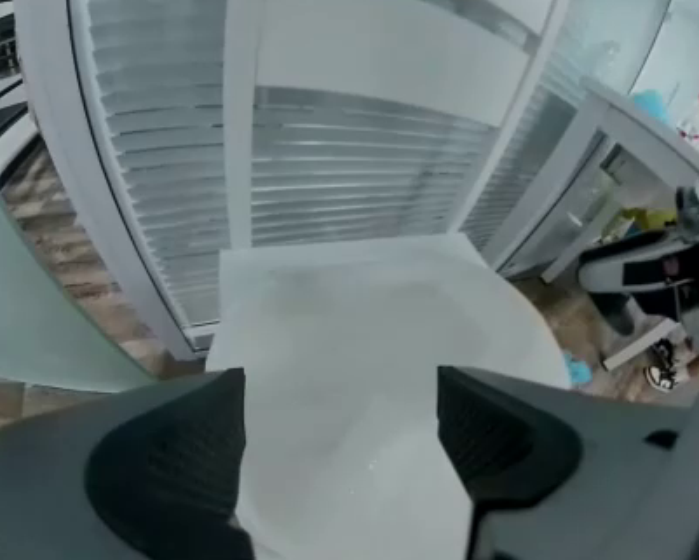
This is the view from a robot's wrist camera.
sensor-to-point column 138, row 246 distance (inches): 12.5
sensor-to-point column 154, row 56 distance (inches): 6.2
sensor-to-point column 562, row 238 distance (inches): 39.1
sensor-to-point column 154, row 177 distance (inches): 10.3
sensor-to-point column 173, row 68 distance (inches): 6.9
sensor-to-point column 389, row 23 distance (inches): 6.6
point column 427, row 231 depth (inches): 24.2
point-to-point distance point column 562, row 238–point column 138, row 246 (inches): 56.6
